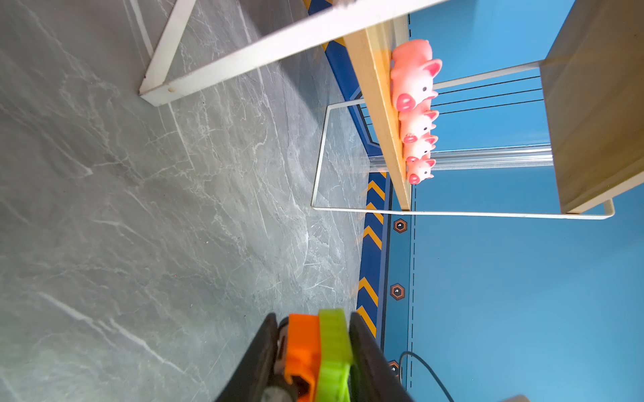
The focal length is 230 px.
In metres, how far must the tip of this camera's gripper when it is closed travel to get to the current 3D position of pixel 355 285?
0.607

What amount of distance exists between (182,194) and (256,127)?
0.393ft

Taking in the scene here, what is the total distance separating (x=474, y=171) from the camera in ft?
2.404

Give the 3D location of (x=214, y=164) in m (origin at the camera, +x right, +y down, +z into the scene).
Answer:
(-0.098, -0.030, 0.221)

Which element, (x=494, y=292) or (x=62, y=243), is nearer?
(x=62, y=243)

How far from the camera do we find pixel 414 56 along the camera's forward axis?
0.152 m

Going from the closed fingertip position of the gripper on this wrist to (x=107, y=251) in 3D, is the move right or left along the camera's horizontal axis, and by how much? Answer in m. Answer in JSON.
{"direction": "left", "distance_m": 0.136}

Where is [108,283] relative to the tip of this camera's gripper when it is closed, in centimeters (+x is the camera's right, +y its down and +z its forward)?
(-13.6, 0.2, 5.3)

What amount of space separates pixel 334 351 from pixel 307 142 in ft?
1.126

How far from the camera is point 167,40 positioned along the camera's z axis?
0.582 ft

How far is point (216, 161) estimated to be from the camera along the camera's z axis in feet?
0.731

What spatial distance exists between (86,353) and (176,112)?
0.166 meters

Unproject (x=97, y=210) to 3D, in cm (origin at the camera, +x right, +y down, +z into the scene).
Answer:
(-13.8, 0.8, 14.3)

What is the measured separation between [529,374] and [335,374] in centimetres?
79.2

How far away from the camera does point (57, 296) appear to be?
0.418 ft

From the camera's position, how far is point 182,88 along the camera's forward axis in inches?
5.68

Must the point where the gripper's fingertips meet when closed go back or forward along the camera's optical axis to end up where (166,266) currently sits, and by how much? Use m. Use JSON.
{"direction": "forward", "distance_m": 0.086}

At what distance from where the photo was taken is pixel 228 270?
238mm

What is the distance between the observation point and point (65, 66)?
0.129 meters

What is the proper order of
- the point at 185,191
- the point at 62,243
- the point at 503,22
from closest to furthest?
the point at 62,243 < the point at 185,191 < the point at 503,22

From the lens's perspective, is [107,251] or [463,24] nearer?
[107,251]

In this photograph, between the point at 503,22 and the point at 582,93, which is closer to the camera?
the point at 582,93

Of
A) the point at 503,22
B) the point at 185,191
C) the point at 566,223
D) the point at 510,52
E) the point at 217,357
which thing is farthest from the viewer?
the point at 566,223

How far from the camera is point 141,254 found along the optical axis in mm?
165

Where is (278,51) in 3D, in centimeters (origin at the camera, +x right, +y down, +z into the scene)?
(-1.8, -6.8, 11.1)

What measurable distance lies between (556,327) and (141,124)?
906 mm

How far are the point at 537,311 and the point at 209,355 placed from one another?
784 millimetres
